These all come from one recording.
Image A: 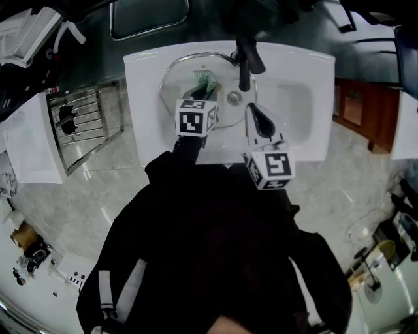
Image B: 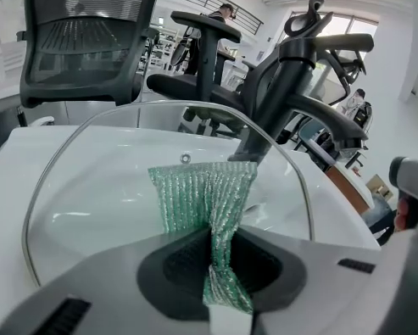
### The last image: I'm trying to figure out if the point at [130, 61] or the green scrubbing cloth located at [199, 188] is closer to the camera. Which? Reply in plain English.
The green scrubbing cloth located at [199, 188] is nearer the lens.

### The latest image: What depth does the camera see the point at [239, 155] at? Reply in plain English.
I'd estimate 0.173 m.

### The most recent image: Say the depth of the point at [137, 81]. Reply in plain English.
It's 0.384 m away.

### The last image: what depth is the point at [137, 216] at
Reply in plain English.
It's about 0.103 m away.

